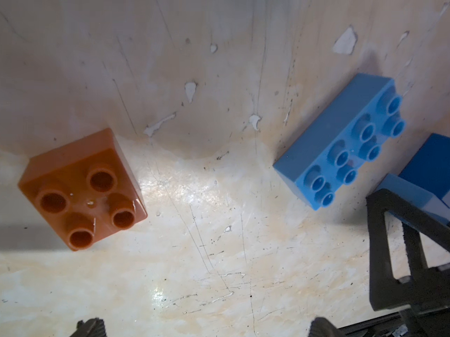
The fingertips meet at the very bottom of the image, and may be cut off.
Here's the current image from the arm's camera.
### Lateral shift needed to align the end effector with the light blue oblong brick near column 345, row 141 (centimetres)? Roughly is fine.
7 centimetres right

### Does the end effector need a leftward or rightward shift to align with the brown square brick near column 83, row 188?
Left

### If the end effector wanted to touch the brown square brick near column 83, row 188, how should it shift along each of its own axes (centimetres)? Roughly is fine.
4 centimetres left, 6 centimetres up, 1 centimetre forward

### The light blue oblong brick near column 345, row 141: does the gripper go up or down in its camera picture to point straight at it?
Up

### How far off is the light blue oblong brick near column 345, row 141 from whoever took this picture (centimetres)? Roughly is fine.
12 centimetres

